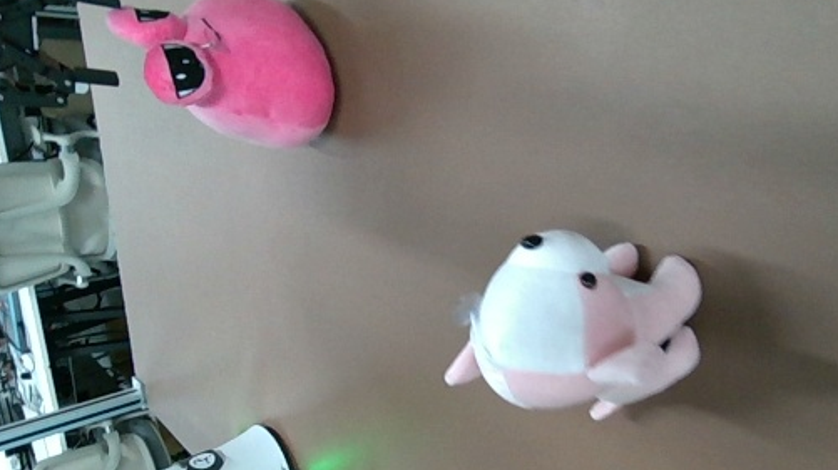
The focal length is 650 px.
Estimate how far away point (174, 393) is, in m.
1.348
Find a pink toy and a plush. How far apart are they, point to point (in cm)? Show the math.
Pink toy: at (241, 59), depth ≈ 63.0 cm
Plush: at (567, 333), depth ≈ 38.7 cm
Gap across the image ≈ 38.9 cm
Depth gap = 63.0 - 38.7 = 24.3 cm
Total distance = sqrt(gap across the image^2 + depth gap^2) = sqrt(38.9^2 + 24.3^2) = 45.9 cm
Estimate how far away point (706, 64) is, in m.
0.434
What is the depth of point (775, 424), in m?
0.461
